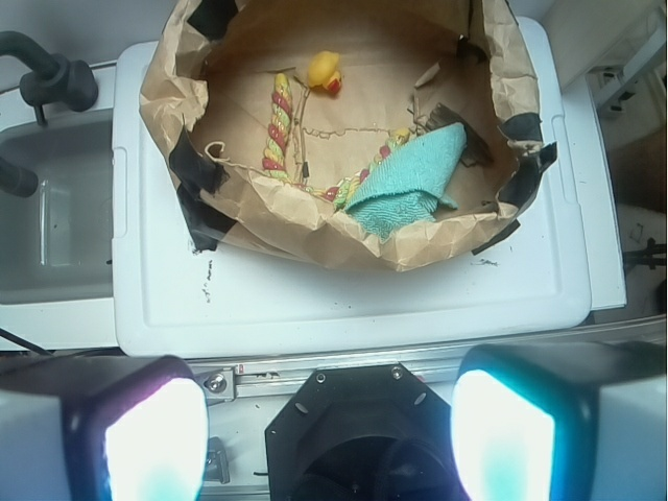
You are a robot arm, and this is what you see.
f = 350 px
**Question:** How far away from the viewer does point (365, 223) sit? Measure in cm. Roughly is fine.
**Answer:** Approximately 27 cm

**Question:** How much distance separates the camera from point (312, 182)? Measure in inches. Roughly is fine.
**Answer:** Approximately 12 in

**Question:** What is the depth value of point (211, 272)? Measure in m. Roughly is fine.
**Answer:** Approximately 0.32 m

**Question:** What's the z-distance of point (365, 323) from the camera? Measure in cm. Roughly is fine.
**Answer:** Approximately 31 cm

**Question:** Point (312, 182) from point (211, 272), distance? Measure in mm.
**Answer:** Approximately 125 mm

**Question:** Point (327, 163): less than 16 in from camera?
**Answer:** Yes

